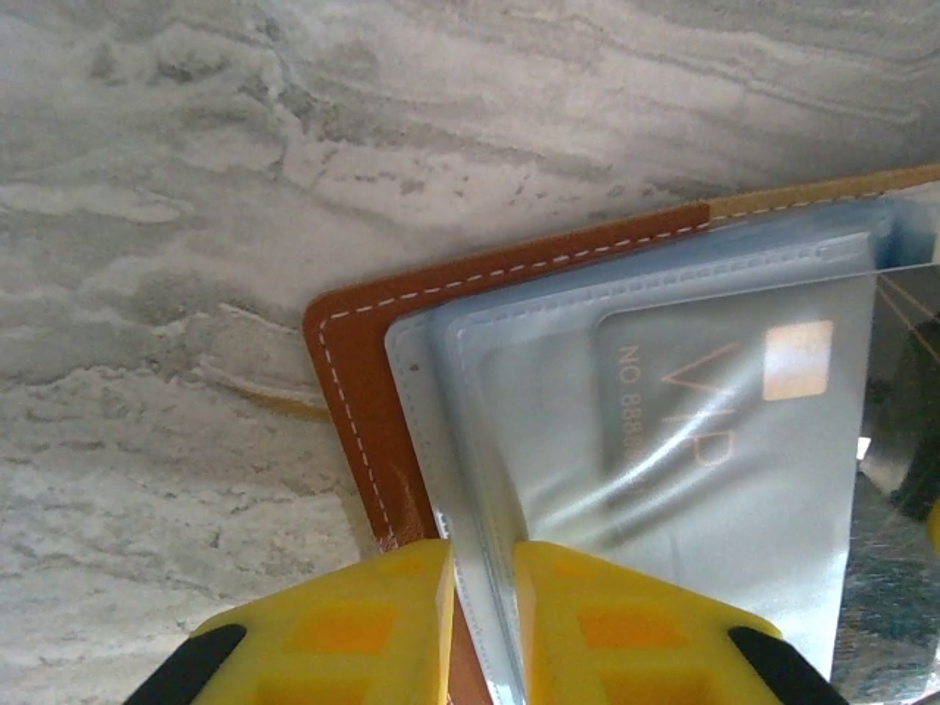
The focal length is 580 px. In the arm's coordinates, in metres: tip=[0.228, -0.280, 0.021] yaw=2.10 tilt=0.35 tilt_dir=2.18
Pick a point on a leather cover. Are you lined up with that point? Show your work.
Leather cover: pixel (347, 322)
Where the gripper would land: (479, 559)
Error right in the picture ≈ -0.017 m
Error up in the picture ≈ 0.042 m
Picture right, in the arm's axes = (cos(yaw), sin(yaw)) = (cos(2.10), sin(2.10)) = (-0.505, 0.863)
Picture up, in the arm's axes = (-sin(yaw), cos(yaw)) = (-0.863, -0.505)
Move = error right * picture right + error up * picture up = -0.017 * (-0.505, 0.863) + 0.042 * (-0.863, -0.505) = (-0.028, -0.036) m
Goal = tip + move = (0.228, -0.280) + (-0.028, -0.036) = (0.200, -0.316) m
Distance to move = sqrt((-0.028)^2 + (-0.036)^2) = 0.046 m
Lined up (within 0.02 m)? 0.046 >= 0.02, so no
